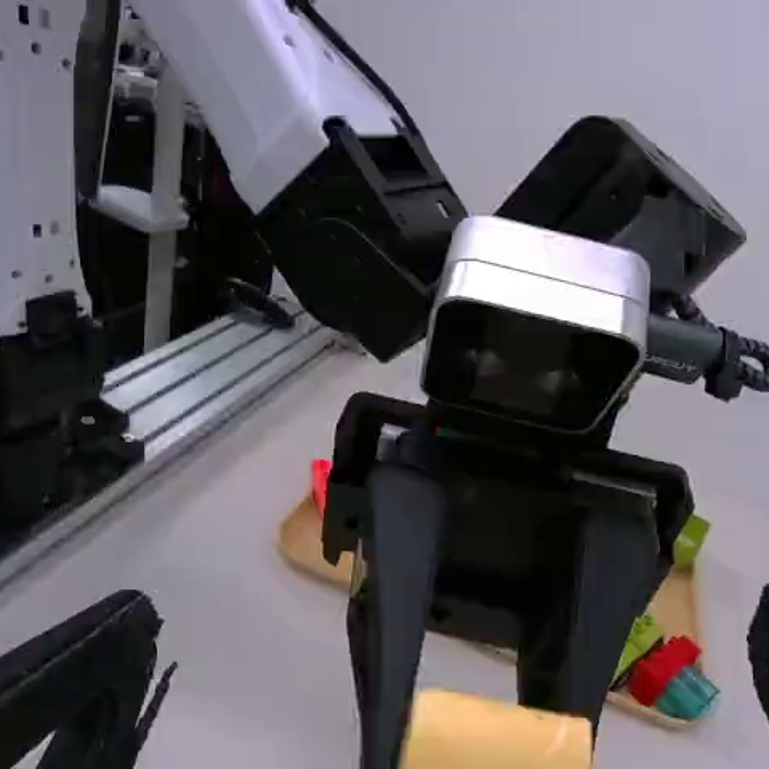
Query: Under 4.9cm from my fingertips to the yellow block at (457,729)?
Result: Yes
